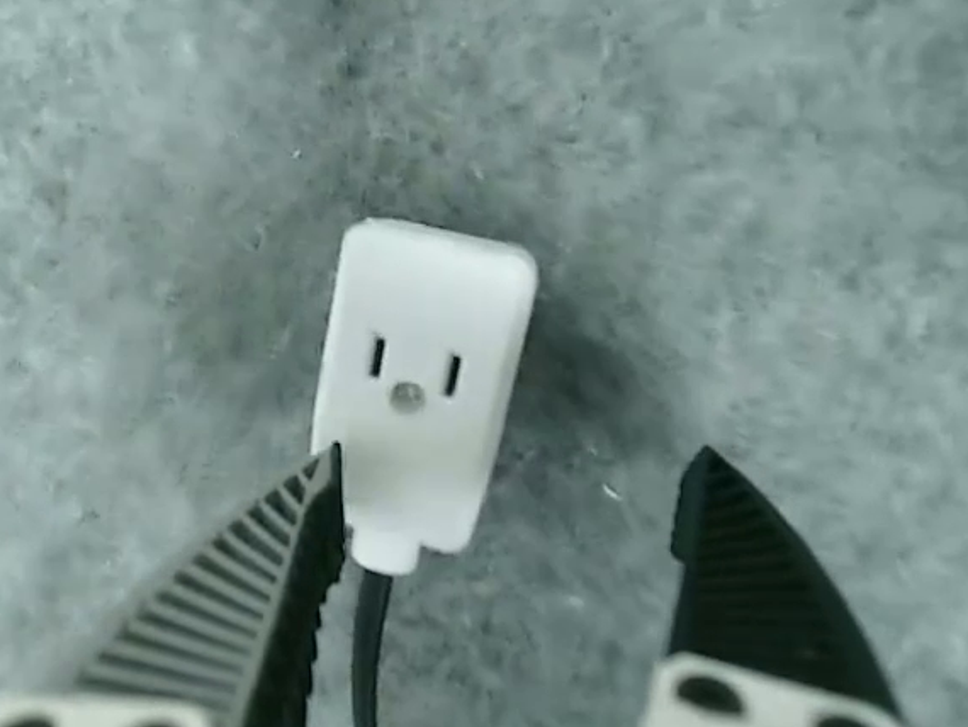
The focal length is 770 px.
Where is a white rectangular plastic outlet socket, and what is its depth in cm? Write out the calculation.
Pixel: (432, 304)
Edges: (378, 571), (446, 231)
Span in pixels = sqrt((446 - 378)^2 + (571 - 231)^2) = 347 px
True span ≈ 5.1 cm
Depth = focal length * true span / span in pixels = 770 * 5.1 / 347 = 11.3 cm
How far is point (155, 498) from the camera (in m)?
0.14
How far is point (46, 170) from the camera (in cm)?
13.3
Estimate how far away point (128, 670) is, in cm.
7.7
